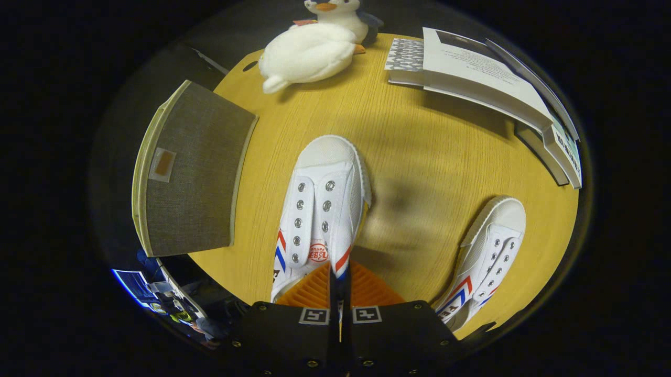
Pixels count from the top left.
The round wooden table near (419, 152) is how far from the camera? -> 0.192 meters
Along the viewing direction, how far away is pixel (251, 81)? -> 0.299 meters
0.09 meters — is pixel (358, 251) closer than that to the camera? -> no
